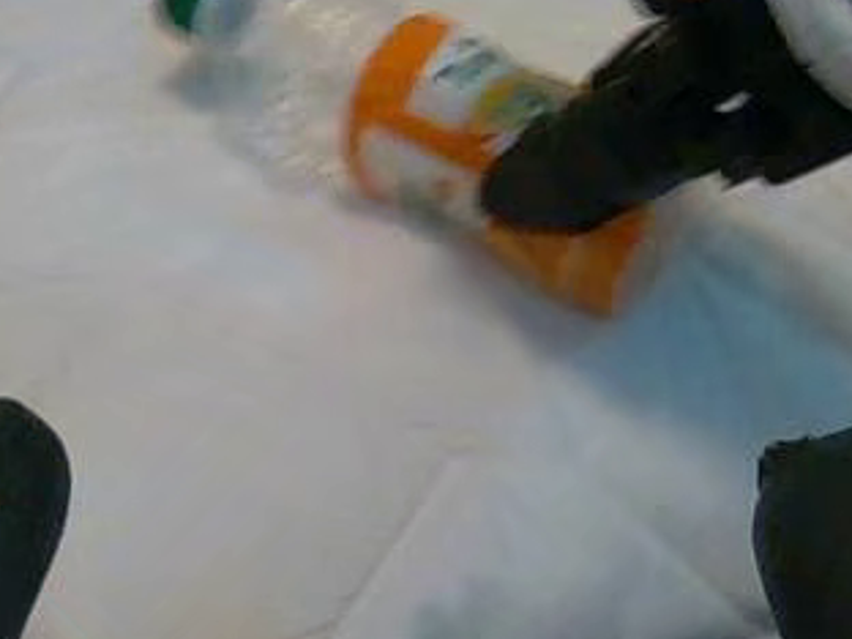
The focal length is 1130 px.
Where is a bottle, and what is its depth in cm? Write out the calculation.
Location: (345, 88)
Opposite edges: (369, 194), (447, 22)
Size in pixels = √((447 - 369)² + (194 - 22)²) = 189 px
True size ≈ 5.8 cm
Distance = focal length · true size / size in pixels = 1130 · 5.8 / 189 = 34.7 cm
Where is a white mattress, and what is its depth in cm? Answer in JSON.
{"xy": [410, 512], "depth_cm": 31.9}
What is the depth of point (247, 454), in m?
0.325
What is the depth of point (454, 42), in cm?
33.4
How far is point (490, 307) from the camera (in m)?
0.347
